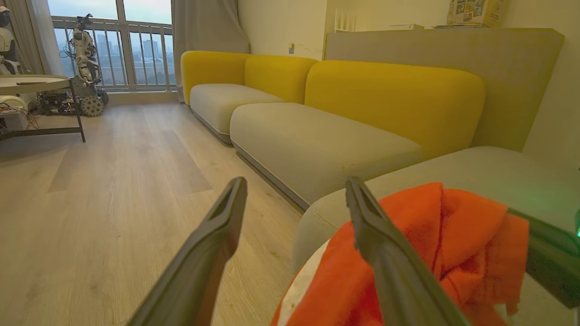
When the point at (294,210) and the seat near (470,172) are compared by camera distance, the farther is the point at (294,210).
Of the point at (54,136) and the point at (556,319), the camera is closer to the point at (556,319).
The distance from the camera to the point at (532,176) comes out to 0.8 m.
Along the camera's viewing axis, the point at (80,91) is 2.5 m out.
Between the point at (92,112) and the point at (230,167), the one closer to the camera is the point at (230,167).
Measured in 3D, the distance from the seat near (470,172) to the point at (532,176) is 0.2 m.
